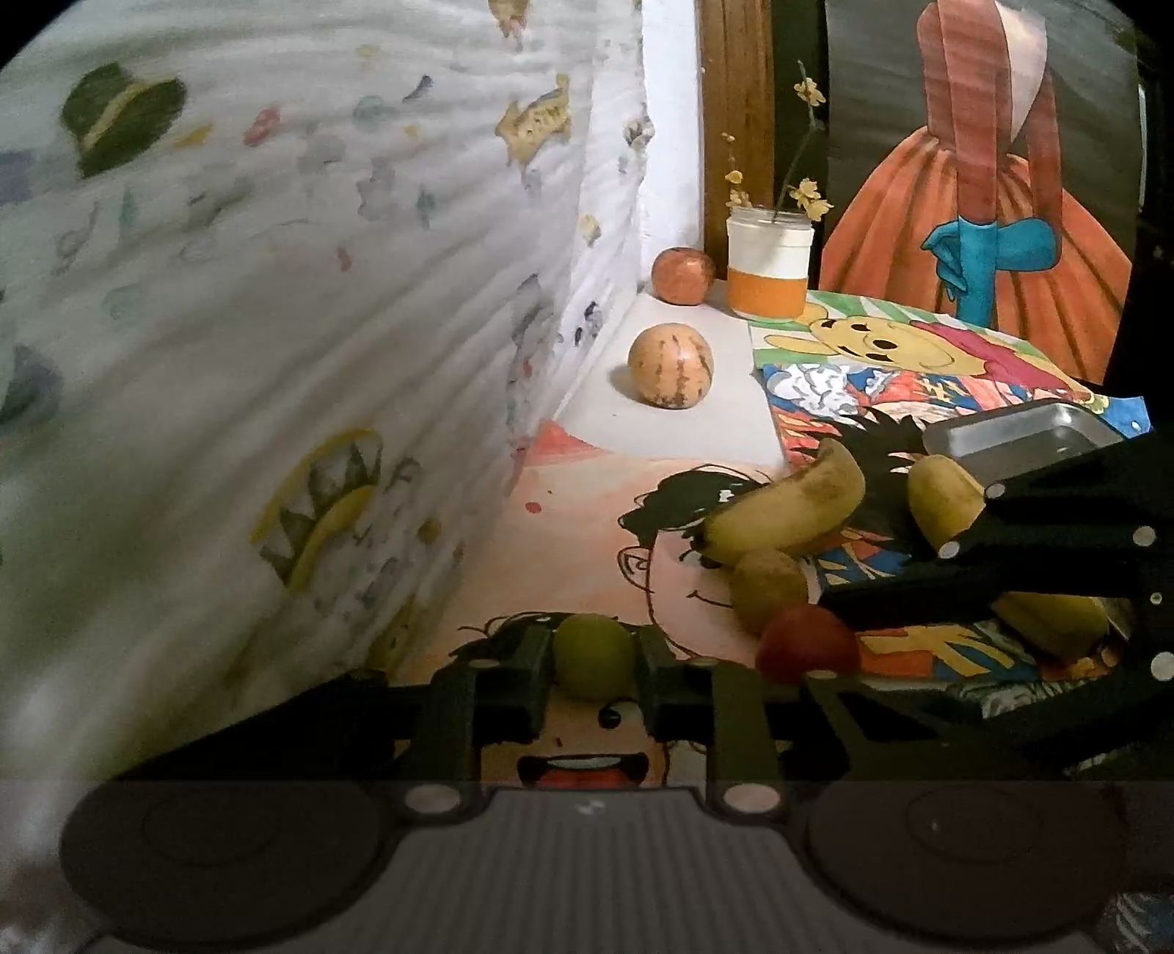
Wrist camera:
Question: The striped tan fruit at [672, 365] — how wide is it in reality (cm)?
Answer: Around 5.1 centimetres across.

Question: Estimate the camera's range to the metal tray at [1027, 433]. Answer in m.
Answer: That's 0.283 metres.

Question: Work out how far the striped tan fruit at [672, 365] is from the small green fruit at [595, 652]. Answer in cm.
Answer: Approximately 20.1 centimetres.

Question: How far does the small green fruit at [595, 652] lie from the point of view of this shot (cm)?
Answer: 14.8 centimetres or so.

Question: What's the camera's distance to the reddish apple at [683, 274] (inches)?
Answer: 19.3 inches, roughly.

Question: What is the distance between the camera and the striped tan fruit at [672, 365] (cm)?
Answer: 30.2 centimetres.

